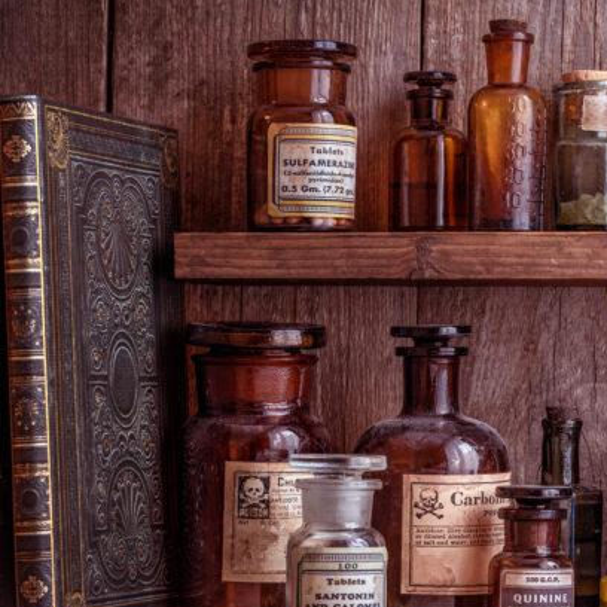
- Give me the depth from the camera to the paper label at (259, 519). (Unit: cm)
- ~126.7 centimeters.
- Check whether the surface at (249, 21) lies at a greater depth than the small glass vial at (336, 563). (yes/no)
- Yes.
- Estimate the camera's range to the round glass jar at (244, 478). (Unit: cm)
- ~126.9 centimeters.
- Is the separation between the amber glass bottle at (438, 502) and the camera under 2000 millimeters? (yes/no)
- Yes.
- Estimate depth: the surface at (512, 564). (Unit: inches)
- ~48.3 inches.
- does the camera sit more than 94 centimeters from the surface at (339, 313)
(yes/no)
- Yes.
